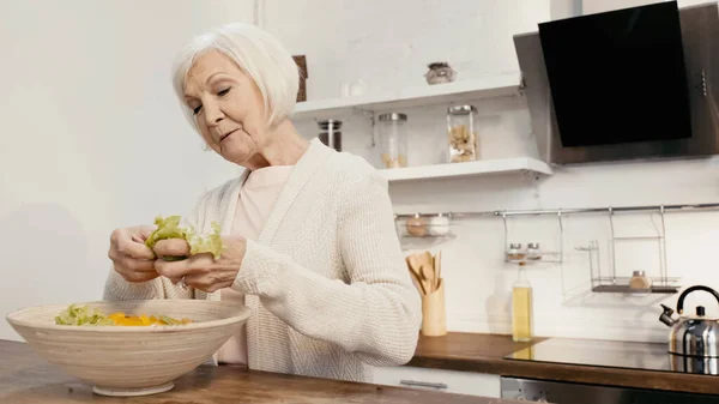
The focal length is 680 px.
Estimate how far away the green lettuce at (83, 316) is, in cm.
105.9
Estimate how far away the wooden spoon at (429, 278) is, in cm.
266.2
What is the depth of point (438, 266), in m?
2.697
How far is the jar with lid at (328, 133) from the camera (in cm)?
283.2
